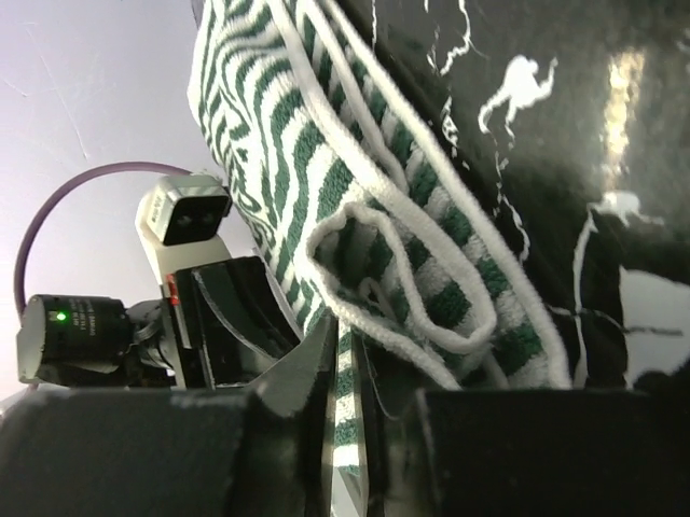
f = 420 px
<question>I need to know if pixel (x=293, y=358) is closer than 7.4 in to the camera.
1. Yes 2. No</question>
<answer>1.</answer>
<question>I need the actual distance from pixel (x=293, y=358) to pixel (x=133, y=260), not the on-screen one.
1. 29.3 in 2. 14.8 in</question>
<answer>1.</answer>
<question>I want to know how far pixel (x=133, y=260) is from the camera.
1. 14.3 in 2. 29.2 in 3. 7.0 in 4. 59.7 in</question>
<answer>2.</answer>
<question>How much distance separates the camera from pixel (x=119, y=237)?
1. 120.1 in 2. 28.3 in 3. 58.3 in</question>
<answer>2.</answer>
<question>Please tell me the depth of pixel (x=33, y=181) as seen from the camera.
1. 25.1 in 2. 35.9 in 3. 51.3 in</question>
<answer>1.</answer>
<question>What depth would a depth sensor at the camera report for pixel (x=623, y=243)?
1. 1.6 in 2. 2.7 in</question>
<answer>2.</answer>
